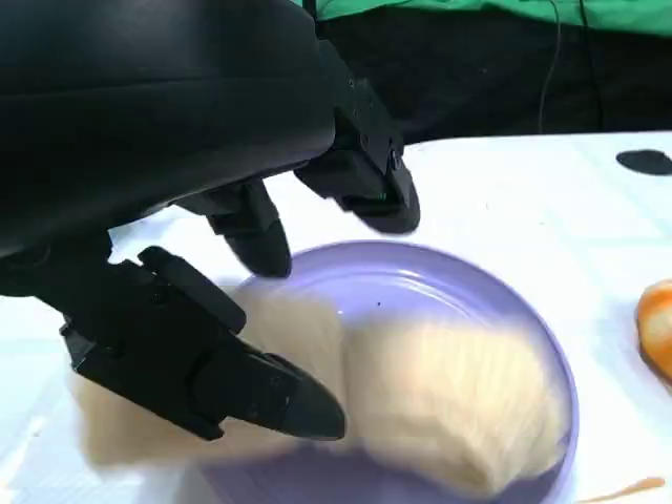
**Question:** What's the camera depth reading for the plate seen at (525, 314)? Report lengths in m. Answer in JSON.
**Answer:** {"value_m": 0.245}

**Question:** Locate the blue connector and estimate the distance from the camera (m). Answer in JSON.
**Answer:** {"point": null, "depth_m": null}

**Question:** Which has more distance from the camera: the surface at (445, 206) or the surface at (382, 95)? Answer in JSON.
**Answer:** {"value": "surface at (382, 95)"}

